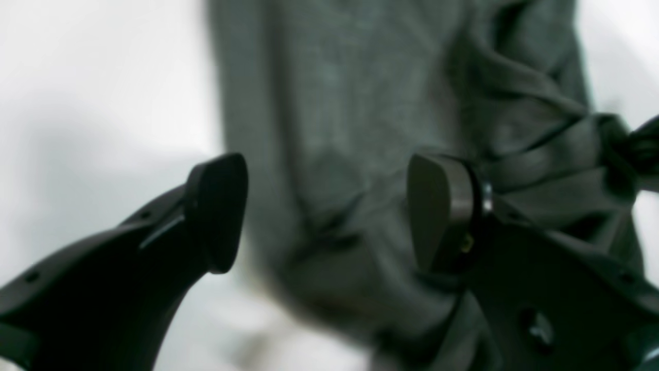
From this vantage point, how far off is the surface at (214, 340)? 15.1 cm
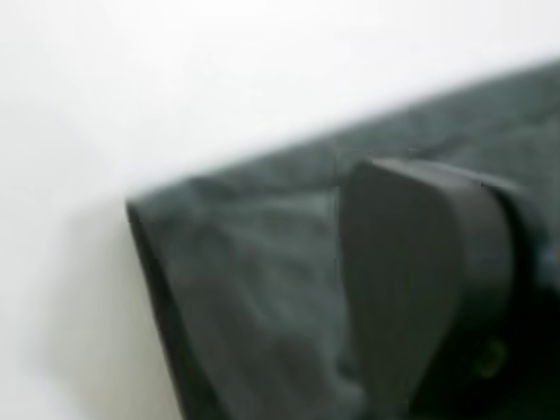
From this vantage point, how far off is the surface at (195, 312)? 19.3 cm
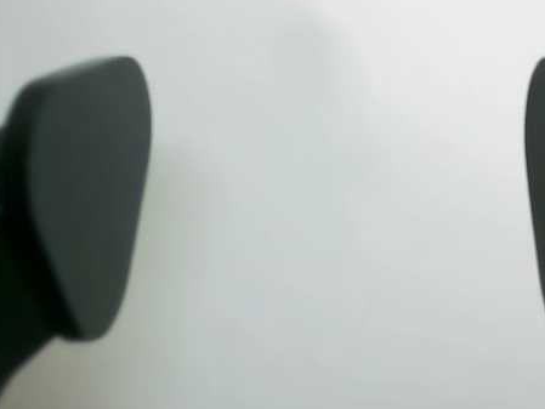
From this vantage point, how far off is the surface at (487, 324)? 20.3 cm
